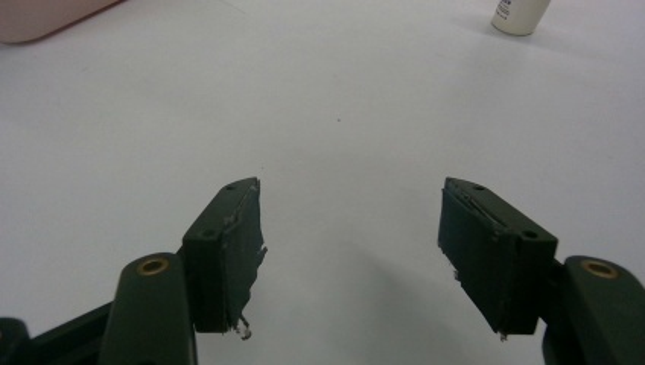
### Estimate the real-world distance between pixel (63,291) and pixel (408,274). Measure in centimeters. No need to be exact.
13 cm.

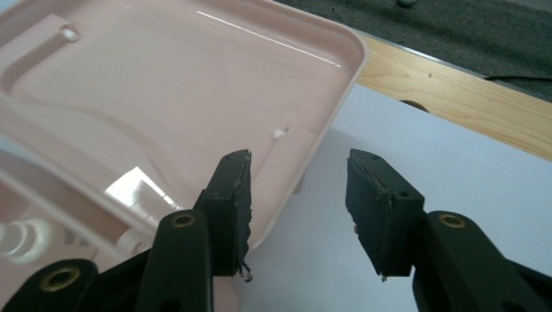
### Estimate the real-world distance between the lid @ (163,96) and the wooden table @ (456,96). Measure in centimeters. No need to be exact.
28 cm.

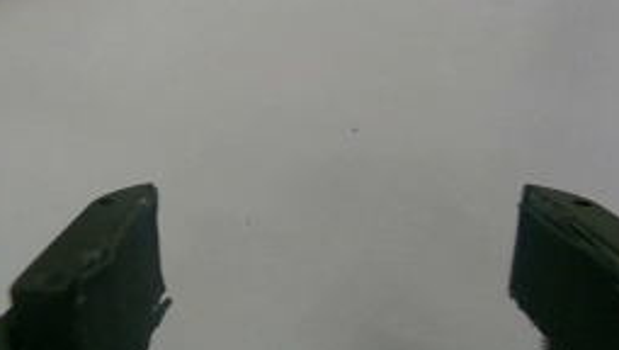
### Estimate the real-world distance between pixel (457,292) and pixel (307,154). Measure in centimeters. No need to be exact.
7 cm.

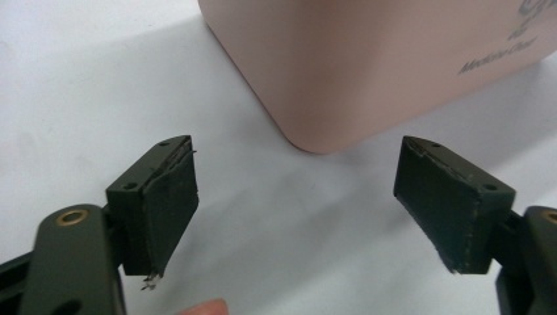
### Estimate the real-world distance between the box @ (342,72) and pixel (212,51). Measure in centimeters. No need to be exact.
11 cm.

